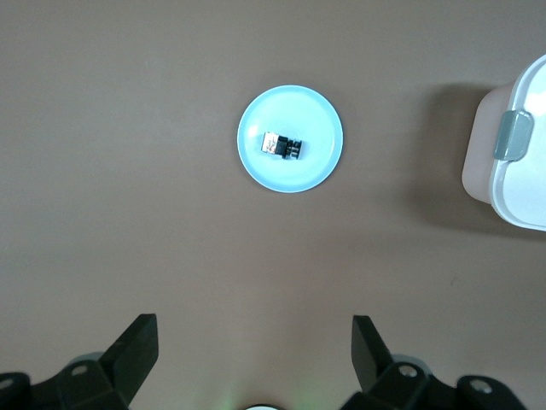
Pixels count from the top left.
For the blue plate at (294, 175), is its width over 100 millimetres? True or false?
True
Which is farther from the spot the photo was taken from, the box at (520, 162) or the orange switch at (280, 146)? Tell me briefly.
The orange switch is deeper.
